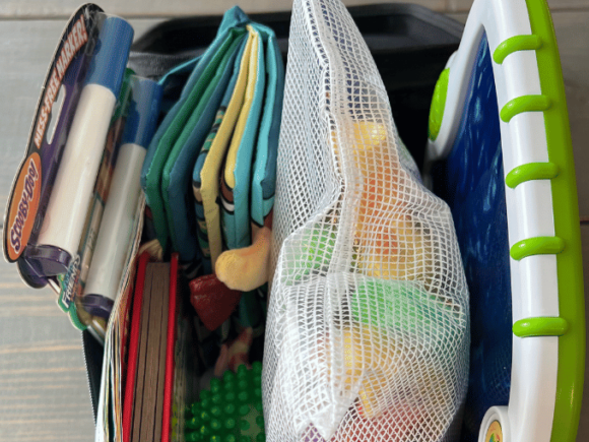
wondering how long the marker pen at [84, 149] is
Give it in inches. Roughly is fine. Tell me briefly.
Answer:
Approximately 5 inches.
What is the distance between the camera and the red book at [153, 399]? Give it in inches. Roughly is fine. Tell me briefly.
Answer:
Roughly 22 inches from the viewpoint.
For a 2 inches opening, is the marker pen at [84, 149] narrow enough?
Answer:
Yes.
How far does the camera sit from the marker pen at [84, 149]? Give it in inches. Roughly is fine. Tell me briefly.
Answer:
Roughly 22 inches.
